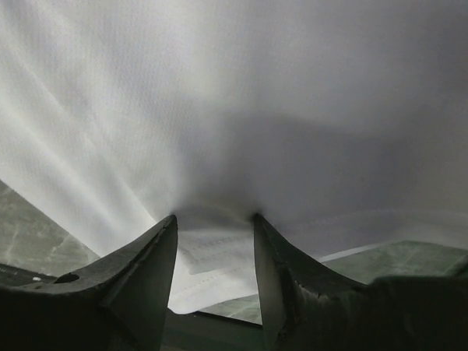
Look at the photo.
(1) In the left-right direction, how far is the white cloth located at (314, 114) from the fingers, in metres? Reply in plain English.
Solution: The lateral shift required before the jaws line up with the white cloth located at (314, 114) is 0.038 metres right.
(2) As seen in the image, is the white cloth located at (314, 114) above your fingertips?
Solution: Yes.
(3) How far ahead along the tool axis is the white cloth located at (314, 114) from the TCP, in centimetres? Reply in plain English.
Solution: The remaining forward travel before the fingers are even with the white cloth located at (314, 114) is 0.9 centimetres.
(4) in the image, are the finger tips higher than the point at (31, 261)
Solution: Yes.
